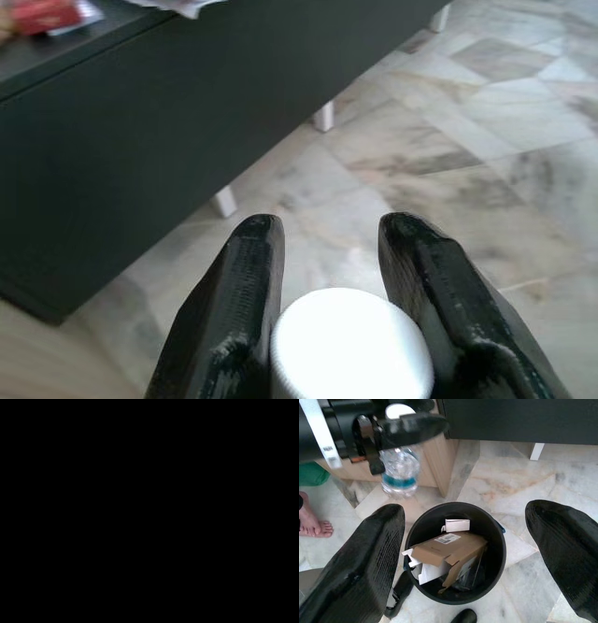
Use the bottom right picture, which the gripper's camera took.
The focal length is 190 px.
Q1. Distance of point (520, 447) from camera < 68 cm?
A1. nope

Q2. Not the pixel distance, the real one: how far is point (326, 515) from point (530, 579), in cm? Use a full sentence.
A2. In the real scene, point (326, 515) and point (530, 579) are separated by 102.5 cm, point to point.

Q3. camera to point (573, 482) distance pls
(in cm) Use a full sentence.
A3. Looking through the camera, point (573, 482) is about 84.5 cm away.

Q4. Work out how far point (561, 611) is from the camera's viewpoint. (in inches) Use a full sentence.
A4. In this image, the depth of point (561, 611) is roughly 26.1 in.

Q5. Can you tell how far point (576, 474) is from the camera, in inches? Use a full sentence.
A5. The estimated depth of point (576, 474) from the camera is 33.8 in.

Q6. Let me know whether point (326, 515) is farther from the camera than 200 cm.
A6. nope

